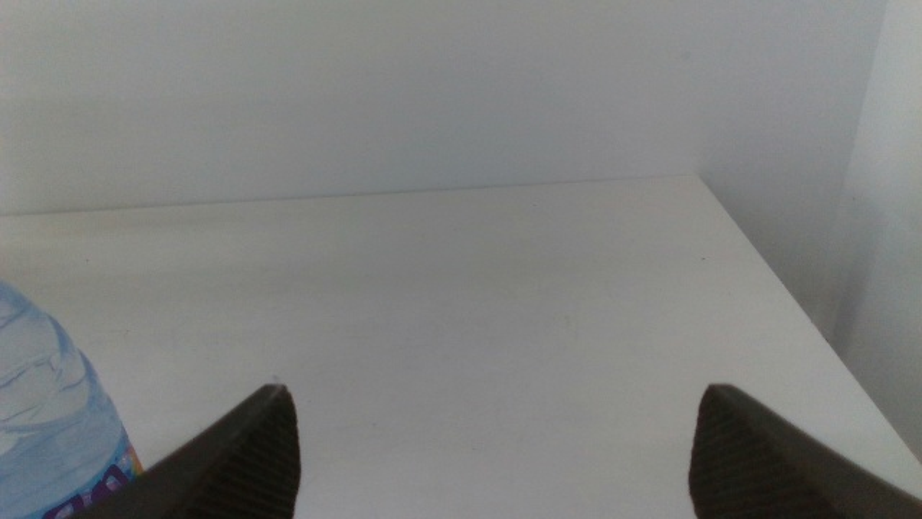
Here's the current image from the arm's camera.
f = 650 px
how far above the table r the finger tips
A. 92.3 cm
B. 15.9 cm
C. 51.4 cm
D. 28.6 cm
B.
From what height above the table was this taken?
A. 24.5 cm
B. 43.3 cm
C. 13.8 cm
A.
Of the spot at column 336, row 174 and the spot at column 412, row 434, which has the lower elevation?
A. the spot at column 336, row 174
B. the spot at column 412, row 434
B.
